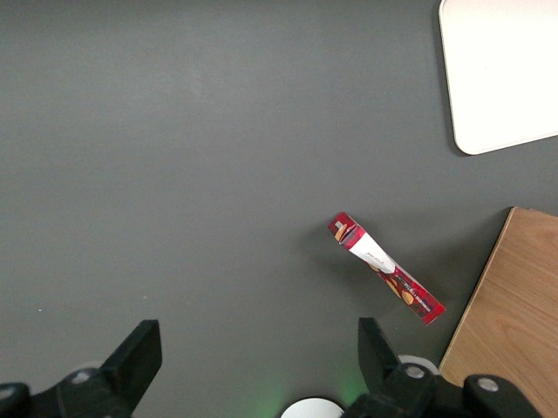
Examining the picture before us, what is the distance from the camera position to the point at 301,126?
1.861ft

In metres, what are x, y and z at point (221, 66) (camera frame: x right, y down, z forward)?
(-0.096, -0.237, 0.543)

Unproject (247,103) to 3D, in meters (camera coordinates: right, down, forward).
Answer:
(-0.057, -0.182, 0.557)

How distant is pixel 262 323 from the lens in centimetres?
65.2

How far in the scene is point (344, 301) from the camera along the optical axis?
64.5cm

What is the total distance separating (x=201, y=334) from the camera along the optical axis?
2.151 ft

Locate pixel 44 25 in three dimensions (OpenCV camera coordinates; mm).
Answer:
(-365, -290, 520)

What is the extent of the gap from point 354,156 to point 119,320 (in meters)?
0.537

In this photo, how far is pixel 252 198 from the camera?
0.594 m

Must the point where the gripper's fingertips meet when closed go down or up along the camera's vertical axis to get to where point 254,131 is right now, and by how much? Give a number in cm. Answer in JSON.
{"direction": "up", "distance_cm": 18.9}

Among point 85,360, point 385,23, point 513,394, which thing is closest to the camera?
point 513,394

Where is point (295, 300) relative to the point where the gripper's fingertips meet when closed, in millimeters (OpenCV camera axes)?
(38, 114, 479)

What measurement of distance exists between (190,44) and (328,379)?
0.668m

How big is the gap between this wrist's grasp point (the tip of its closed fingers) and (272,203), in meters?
0.439

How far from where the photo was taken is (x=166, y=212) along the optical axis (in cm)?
59.6

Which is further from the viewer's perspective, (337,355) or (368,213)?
(337,355)

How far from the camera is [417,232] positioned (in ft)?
2.017

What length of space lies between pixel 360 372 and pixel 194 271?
0.390 m

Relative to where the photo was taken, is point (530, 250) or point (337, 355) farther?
point (337, 355)

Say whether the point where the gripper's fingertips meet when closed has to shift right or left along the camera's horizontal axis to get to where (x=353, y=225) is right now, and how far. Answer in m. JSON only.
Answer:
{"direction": "right", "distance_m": 0.123}

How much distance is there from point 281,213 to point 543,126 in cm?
47.1

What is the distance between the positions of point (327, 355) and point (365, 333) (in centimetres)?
59.1

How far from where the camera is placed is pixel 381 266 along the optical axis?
52.0 cm

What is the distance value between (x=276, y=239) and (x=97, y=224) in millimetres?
320

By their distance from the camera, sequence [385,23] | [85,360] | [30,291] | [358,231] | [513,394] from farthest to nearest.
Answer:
[85,360]
[30,291]
[385,23]
[358,231]
[513,394]

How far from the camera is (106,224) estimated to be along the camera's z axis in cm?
59.8
